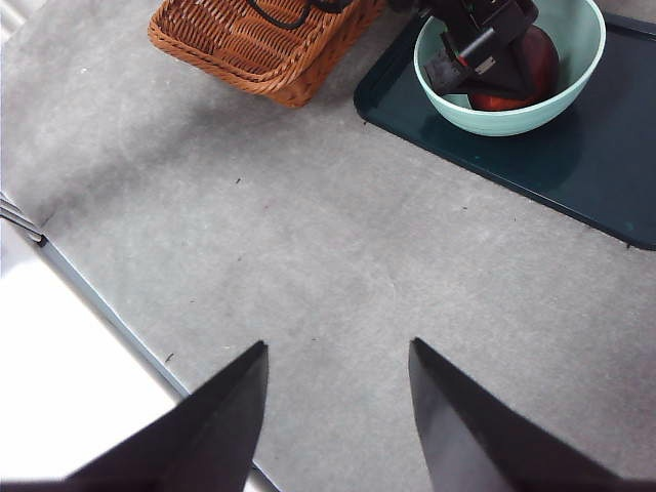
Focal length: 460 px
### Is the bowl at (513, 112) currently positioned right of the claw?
yes

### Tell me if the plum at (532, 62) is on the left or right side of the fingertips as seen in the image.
right

